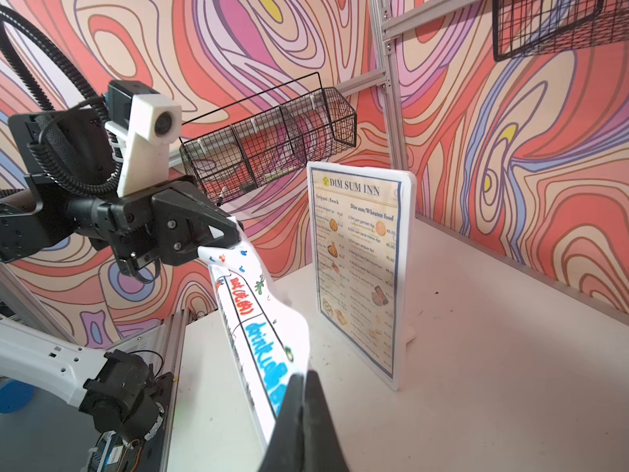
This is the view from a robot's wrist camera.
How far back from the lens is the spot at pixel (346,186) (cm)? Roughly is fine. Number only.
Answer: 40
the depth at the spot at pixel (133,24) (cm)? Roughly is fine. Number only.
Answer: 51
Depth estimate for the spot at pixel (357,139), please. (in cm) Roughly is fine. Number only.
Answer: 76
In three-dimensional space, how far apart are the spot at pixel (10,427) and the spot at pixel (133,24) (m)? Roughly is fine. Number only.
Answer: 0.86
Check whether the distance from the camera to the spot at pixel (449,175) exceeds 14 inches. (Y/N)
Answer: Y
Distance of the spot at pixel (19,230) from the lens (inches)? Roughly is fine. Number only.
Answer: 10
